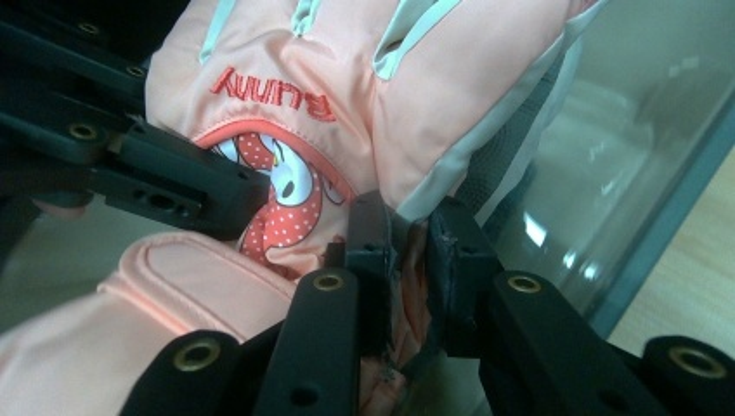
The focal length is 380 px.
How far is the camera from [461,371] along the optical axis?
0.487 ft

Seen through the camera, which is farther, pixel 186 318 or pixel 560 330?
pixel 186 318

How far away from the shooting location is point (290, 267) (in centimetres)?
9.0

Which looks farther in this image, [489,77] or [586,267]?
[586,267]

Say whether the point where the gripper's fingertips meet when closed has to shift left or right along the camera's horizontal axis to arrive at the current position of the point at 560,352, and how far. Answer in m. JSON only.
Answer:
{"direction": "right", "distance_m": 0.018}

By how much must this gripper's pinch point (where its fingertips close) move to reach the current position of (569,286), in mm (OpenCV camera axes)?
(77, 25, 46)

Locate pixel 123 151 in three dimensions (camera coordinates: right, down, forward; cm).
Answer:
(-5.5, -1.3, 8.5)

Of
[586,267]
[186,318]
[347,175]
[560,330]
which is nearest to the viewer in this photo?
[560,330]

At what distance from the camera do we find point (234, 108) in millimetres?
93

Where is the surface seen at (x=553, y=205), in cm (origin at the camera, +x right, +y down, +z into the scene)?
(8.7, -0.2, 17.4)

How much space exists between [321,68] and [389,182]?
3.3cm

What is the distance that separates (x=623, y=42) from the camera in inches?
7.22

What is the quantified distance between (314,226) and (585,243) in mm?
131

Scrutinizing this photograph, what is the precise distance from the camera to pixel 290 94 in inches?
3.75

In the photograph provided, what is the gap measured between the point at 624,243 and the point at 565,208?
0.089 feet

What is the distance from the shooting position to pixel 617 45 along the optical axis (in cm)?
18.4

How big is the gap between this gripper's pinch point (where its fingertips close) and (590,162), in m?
0.12

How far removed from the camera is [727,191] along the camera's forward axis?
0.516ft

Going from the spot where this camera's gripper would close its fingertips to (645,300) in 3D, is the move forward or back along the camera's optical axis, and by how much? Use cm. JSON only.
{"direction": "forward", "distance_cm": 3.8}

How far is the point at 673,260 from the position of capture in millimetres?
153

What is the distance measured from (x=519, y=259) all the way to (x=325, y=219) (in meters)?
0.11

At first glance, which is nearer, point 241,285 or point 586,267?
point 241,285

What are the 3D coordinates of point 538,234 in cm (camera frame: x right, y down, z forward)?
(7.8, 1.2, 17.0)

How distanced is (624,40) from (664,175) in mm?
71

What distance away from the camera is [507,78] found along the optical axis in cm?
8.1

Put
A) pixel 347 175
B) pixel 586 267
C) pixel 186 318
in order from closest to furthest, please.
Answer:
pixel 186 318 → pixel 347 175 → pixel 586 267

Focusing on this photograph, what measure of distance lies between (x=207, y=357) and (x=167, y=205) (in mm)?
49
